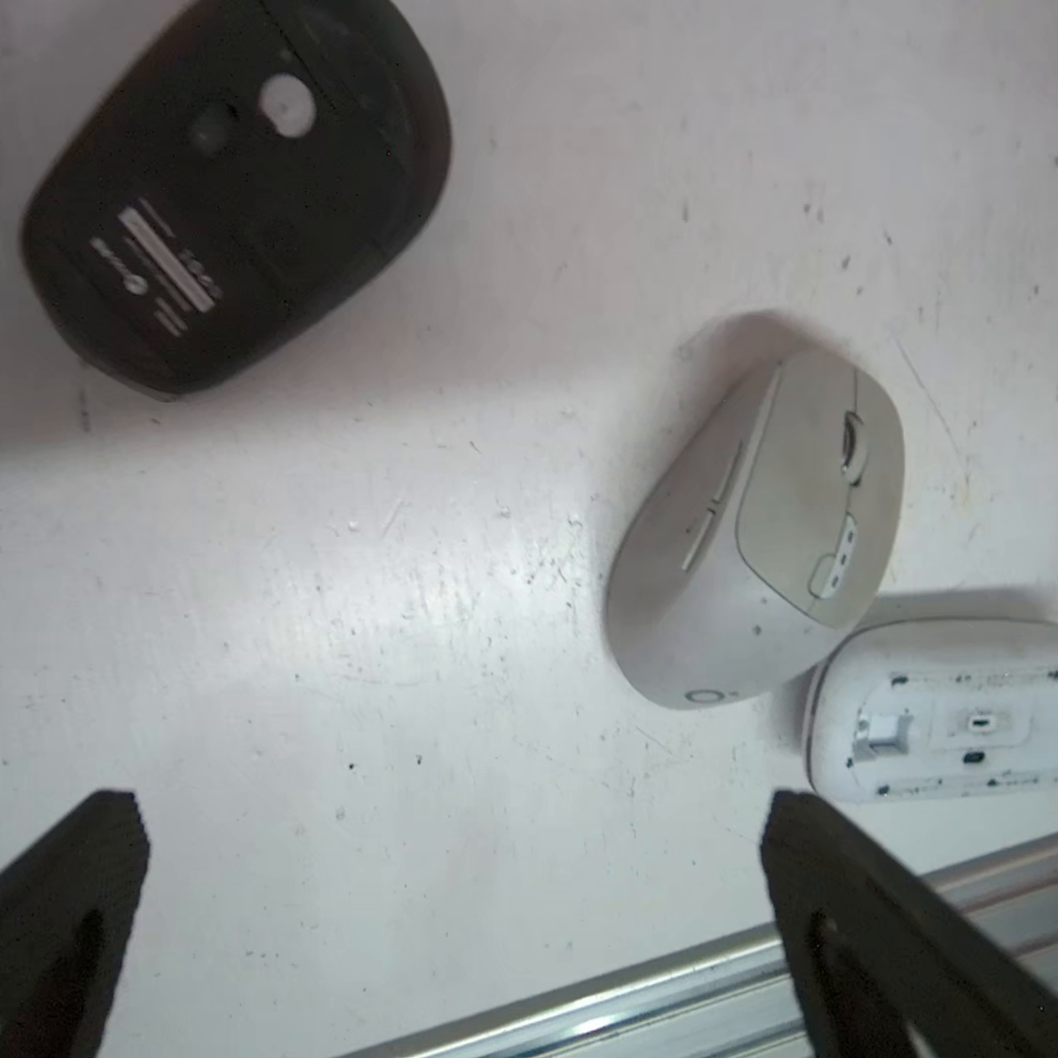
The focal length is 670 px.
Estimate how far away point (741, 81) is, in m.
0.179
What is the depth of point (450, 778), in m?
0.209
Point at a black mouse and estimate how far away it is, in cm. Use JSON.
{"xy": [244, 182], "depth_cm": 13.6}
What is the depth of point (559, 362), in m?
0.187
